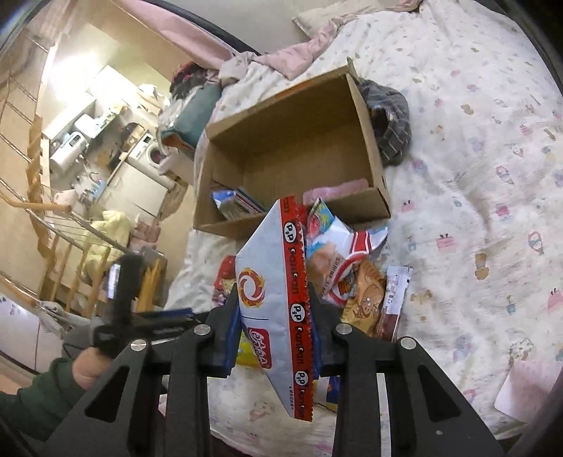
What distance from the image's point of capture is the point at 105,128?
2104 millimetres

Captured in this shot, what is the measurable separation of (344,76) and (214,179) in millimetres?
281

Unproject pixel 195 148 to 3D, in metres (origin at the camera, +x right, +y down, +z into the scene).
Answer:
(-0.248, -0.274, 0.627)

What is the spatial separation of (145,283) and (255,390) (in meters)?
1.585

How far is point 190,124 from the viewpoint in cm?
61.2

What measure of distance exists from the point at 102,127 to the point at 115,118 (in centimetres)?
27.8

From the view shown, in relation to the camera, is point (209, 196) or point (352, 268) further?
point (209, 196)

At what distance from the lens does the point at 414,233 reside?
0.204m

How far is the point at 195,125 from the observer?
24.76 inches

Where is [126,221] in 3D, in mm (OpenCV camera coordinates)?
(-1556, -126, 1941)

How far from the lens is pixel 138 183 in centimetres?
232.6

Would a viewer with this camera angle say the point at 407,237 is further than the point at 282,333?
Yes

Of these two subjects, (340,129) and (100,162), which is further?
(100,162)

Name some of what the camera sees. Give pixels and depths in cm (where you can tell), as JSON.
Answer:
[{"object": "cardboard box", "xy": [366, 207], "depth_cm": 21.4}, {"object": "red strip", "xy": [298, 334], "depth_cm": 8.3}, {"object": "grey striped cloth", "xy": [391, 127], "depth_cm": 23.6}, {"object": "bedspread", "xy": [475, 211]}]

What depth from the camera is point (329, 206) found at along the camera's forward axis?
0.697 feet

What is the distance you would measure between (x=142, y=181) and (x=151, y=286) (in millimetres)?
1644

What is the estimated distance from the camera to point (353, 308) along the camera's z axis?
0.172 m

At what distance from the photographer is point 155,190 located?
253.8 centimetres
